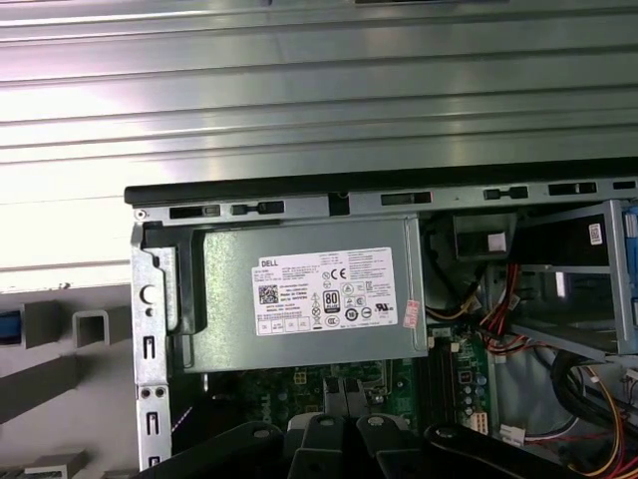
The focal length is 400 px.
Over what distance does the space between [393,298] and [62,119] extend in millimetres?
366

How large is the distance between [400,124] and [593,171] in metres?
0.202

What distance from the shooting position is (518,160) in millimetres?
387

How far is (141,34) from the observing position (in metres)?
0.385

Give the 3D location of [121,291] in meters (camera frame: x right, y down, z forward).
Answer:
(-0.185, 0.044, 0.366)

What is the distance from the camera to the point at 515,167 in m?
0.213

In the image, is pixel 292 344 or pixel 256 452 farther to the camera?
pixel 292 344

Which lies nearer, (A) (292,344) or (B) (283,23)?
(A) (292,344)

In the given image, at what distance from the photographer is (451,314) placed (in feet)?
1.041

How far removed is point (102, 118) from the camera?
14.96 inches

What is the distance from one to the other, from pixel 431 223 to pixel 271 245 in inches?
7.98

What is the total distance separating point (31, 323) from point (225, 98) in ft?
0.868

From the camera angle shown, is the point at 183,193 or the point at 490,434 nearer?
the point at 183,193

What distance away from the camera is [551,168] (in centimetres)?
21.3

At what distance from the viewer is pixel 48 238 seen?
373 mm

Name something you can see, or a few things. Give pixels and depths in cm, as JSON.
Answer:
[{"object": "grey holders", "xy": [89, 326], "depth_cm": 33.5}]

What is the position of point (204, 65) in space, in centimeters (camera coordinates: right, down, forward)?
(-11.2, -17.6, 38.4)

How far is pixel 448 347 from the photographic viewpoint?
351 mm
